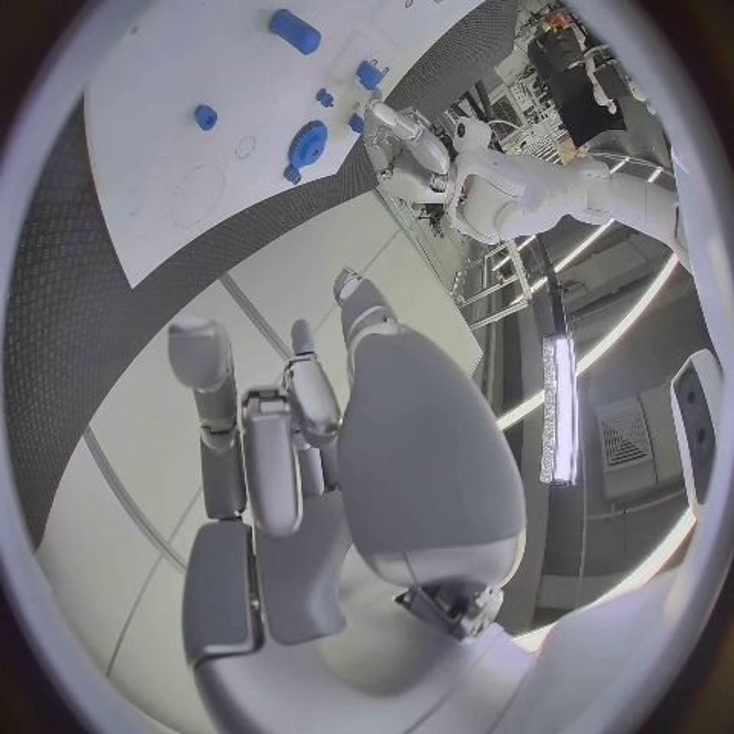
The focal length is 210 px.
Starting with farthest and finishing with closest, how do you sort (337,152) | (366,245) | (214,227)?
(366,245) > (337,152) > (214,227)

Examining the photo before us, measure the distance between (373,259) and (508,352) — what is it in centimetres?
253.1

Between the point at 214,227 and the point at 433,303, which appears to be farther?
the point at 433,303

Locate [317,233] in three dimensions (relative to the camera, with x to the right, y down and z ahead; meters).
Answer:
(-0.234, -0.584, 1.022)

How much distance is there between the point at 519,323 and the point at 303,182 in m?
3.495

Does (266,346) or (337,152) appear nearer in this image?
(337,152)

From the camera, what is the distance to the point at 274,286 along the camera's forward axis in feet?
2.869

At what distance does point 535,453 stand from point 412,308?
1.952 m

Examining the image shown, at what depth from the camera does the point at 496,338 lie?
2754 mm

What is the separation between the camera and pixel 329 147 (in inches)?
10.77

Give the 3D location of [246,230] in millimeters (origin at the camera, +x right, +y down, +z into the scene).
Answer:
(-204, -197, 307)

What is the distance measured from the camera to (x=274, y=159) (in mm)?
205

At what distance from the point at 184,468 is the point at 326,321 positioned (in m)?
1.036

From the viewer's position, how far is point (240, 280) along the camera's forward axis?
0.786 meters

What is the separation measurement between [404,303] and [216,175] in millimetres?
1215

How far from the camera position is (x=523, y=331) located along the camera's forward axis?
2526 millimetres

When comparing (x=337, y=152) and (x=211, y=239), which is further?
(x=337, y=152)

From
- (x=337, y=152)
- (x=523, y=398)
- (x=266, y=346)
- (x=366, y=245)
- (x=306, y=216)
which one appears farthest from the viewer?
(x=523, y=398)

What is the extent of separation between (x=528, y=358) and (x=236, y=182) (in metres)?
3.214

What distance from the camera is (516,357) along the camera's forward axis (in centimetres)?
245.8

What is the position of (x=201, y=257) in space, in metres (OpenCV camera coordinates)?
(-0.251, -0.138, 0.251)

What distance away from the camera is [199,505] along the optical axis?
88.7 centimetres

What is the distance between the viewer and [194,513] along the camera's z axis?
864 millimetres
